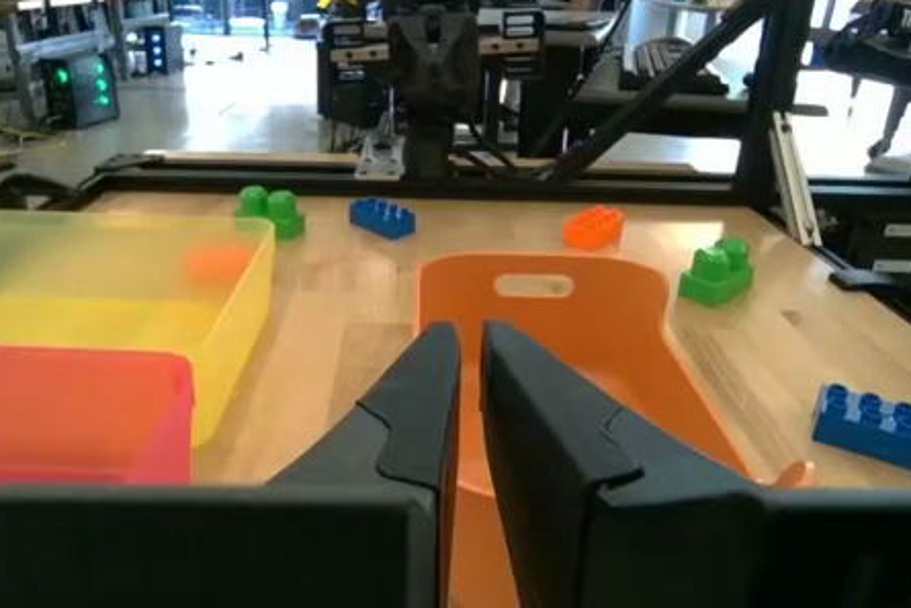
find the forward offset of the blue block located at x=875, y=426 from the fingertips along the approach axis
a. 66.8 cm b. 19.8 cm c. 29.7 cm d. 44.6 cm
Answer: b
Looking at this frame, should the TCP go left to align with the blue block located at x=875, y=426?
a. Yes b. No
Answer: b
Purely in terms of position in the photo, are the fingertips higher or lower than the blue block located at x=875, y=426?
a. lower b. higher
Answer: b
